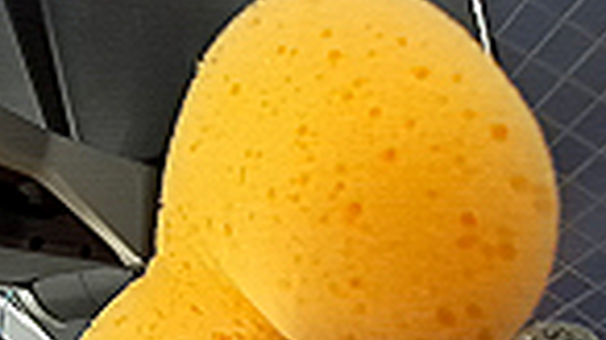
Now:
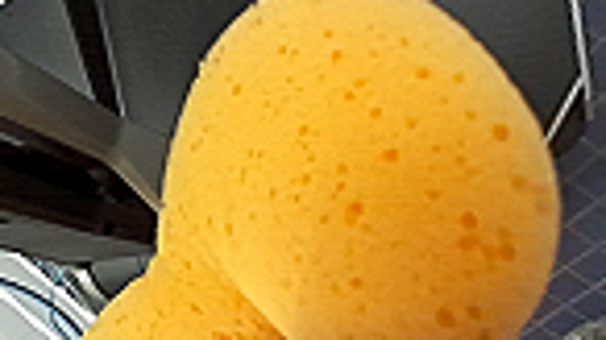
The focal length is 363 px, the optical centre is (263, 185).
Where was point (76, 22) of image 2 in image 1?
[25, 41]
